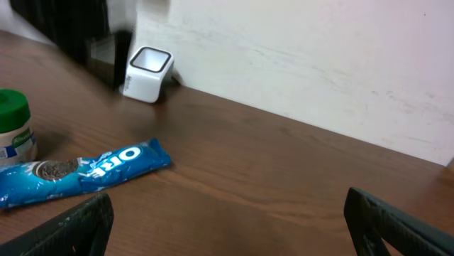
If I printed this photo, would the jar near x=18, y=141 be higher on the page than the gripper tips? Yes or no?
Yes.
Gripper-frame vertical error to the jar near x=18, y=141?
The gripper's vertical error to the jar near x=18, y=141, expressed in its own frame, is 5.0 centimeters down.
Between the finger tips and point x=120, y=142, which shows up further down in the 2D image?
In the 2D image, the finger tips appear further down.
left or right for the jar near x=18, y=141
Pretty sure it's left.
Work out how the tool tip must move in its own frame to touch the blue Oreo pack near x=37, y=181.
Shift 20.1 centimeters left, 8.3 centimeters down and 12.4 centimeters forward.
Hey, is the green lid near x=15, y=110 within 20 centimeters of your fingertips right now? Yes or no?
No
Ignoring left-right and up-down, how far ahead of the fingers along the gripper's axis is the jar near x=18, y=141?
I'd say 15.3 centimeters.
